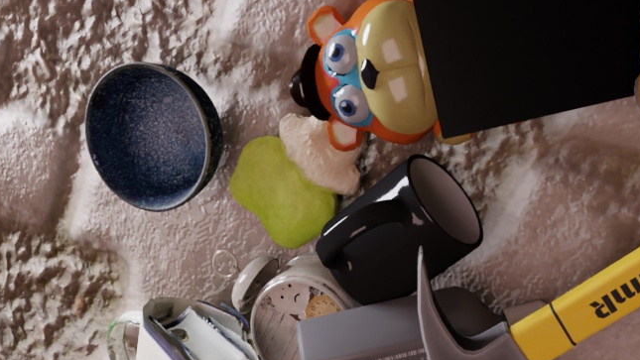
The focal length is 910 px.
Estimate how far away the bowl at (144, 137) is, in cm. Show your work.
Edge pixels: (152, 63), (152, 212)
Real size ≈ 11.7 cm
Apparent size = 212 - 63 = 149 px
Distance = focal length × real size / apparent size = 910 × 11.7 / 149 = 71.5 cm
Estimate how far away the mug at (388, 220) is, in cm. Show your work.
Edge pixels: (338, 283), (461, 186)
Real size ≈ 10.9 cm
Apparent size = √((461 - 338)² + (283 - 186)²) = 157 px
Distance = focal length × real size / apparent size = 910 × 10.9 / 157 = 63.2 cm
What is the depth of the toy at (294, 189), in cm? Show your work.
Edge pixels: (359, 145), (274, 242)
Real size ≈ 9.7 cm
Apparent size = √((359 - 274)² + (242 - 145)²) = 129 px
Distance = focal length × real size / apparent size = 910 × 9.7 / 129 = 68.4 cm
